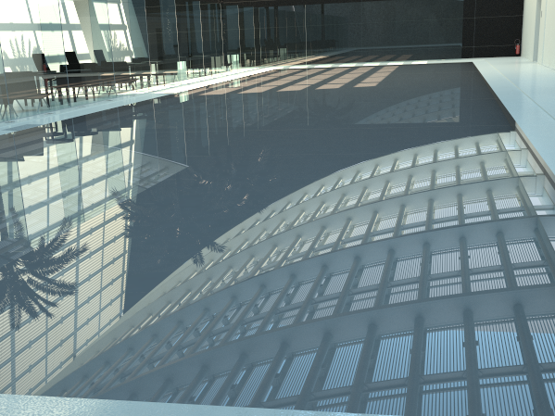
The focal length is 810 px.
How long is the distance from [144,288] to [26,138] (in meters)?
9.46

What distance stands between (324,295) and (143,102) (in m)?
16.8

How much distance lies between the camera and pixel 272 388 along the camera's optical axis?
11.1ft

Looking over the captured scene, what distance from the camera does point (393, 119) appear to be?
14.2m

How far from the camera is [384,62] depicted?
38512 mm

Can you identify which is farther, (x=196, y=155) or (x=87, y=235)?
(x=196, y=155)

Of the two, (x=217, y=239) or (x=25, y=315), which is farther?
(x=217, y=239)

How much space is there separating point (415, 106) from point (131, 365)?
13.5 meters

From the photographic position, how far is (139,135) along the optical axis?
1332 cm

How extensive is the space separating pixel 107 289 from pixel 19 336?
0.86 metres

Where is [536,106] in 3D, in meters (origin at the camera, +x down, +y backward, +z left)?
(-1.80, -15.09, -4.66)

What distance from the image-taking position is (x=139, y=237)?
6272 millimetres

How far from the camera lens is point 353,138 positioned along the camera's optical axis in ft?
38.7

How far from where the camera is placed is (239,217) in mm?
6863

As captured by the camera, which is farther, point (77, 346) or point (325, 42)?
point (325, 42)

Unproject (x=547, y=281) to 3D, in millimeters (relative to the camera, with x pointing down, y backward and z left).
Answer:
(432, -4768, -1584)

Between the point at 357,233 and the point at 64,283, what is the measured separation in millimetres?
2215

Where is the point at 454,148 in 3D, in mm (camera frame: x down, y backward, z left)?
(-722, -10360, -2209)

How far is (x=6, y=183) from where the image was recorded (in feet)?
29.8

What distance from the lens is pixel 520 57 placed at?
121 ft

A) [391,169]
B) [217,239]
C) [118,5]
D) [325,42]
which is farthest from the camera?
[325,42]

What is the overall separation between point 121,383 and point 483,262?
267 cm

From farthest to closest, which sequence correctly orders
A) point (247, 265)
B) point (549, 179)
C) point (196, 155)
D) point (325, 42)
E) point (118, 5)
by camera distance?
point (325, 42) → point (118, 5) → point (196, 155) → point (549, 179) → point (247, 265)
